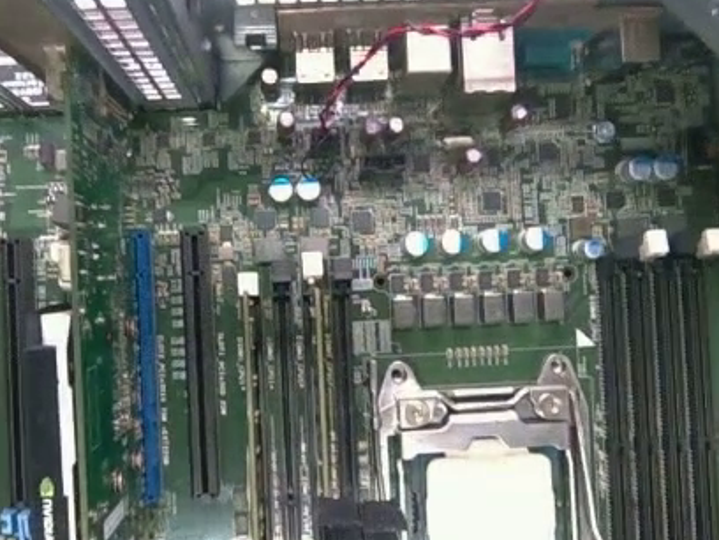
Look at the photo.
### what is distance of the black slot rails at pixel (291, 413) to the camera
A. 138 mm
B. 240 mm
B

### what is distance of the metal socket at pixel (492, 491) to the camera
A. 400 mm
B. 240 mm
B

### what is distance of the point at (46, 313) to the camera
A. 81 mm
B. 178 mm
B

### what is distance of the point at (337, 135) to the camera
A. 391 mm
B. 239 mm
B

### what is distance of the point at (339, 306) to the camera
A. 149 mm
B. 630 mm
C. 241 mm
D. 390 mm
C

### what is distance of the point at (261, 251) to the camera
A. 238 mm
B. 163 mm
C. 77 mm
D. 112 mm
A

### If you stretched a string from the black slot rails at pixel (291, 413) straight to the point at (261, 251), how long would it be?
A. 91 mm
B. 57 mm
B

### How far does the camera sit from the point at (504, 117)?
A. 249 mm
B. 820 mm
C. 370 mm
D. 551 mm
A

